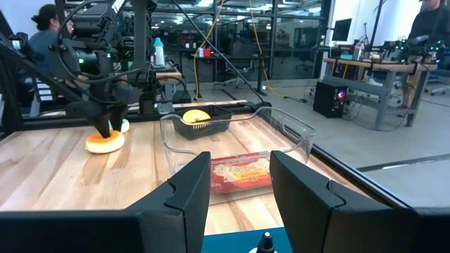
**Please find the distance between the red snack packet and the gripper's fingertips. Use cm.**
31.0

